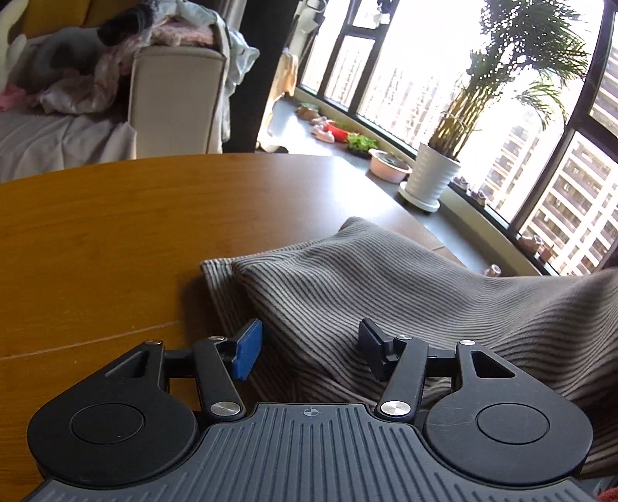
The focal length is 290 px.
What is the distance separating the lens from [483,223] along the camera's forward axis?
1738mm

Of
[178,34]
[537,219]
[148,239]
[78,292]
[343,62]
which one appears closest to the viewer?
[78,292]

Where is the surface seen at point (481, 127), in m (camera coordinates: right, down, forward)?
(1.205, -0.894, 1.621)

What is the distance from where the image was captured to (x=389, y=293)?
0.18 meters

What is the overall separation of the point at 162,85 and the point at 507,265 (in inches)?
79.63

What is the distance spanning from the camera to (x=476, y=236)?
176.9 cm

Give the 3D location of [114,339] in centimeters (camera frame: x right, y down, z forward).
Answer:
(-12.9, 5.6, 15.3)

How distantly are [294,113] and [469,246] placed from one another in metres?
2.34

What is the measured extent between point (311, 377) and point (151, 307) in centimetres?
12.6

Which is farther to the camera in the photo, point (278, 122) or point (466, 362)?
point (278, 122)

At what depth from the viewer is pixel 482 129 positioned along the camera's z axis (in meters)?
1.51

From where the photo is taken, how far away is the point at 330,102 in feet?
9.87

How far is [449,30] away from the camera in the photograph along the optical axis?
166.6 centimetres

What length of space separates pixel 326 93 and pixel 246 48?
2.71 metres

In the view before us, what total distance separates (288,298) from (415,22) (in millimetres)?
2955

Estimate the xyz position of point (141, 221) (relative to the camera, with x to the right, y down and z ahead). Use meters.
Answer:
(-0.161, -0.032, 0.243)

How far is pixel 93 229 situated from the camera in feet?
0.70

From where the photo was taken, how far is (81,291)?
0.17 metres

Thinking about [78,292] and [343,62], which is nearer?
[78,292]

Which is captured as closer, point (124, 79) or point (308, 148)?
point (124, 79)

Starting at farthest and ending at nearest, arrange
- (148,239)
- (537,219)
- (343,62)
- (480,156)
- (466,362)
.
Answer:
(343,62) → (480,156) → (537,219) → (148,239) → (466,362)

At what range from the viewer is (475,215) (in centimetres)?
177.4

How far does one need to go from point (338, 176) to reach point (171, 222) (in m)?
0.28
